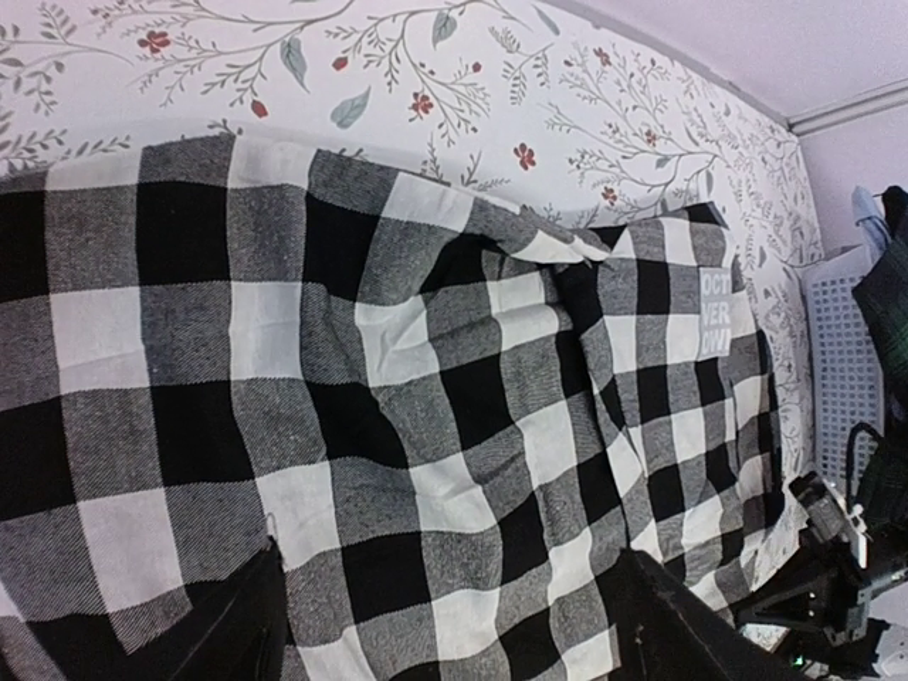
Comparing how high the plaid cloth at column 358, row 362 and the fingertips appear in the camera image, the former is higher.
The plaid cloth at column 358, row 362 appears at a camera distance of 21 centimetres.
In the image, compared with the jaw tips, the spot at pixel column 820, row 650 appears lower.
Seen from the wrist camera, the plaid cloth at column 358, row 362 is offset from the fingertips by 4 centimetres to the left.
